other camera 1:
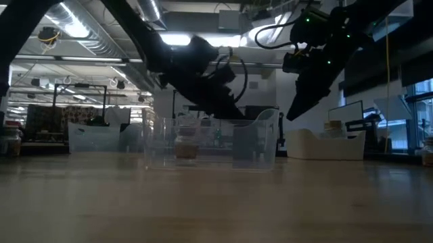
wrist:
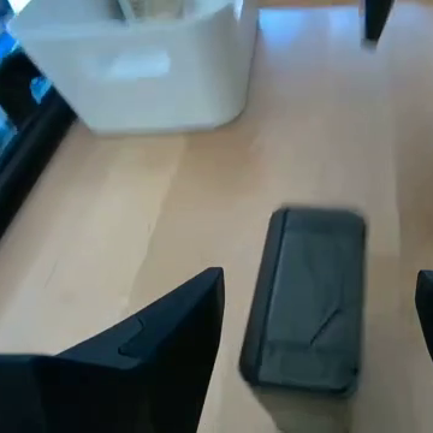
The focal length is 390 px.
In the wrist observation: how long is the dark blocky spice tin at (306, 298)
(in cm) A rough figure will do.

6 centimetres

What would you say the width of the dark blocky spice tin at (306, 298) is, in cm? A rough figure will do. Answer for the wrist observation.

3 centimetres

